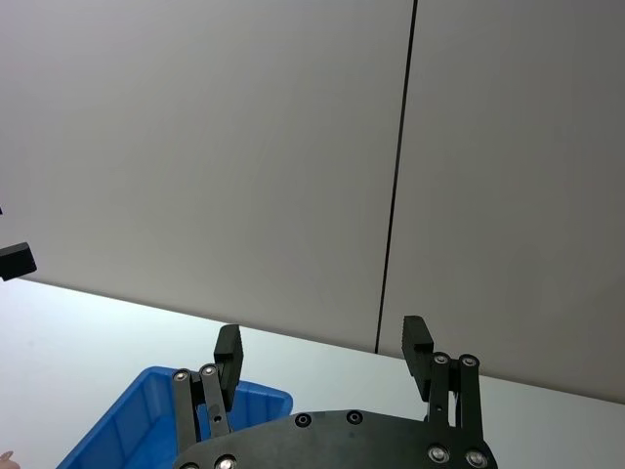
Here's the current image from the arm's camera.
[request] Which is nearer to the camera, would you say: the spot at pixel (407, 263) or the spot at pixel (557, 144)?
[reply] spot at pixel (557, 144)
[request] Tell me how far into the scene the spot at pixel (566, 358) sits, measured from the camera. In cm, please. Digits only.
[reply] 49.1
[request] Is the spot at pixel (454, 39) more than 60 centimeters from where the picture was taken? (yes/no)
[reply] no
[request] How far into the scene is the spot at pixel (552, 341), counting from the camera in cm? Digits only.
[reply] 48.9
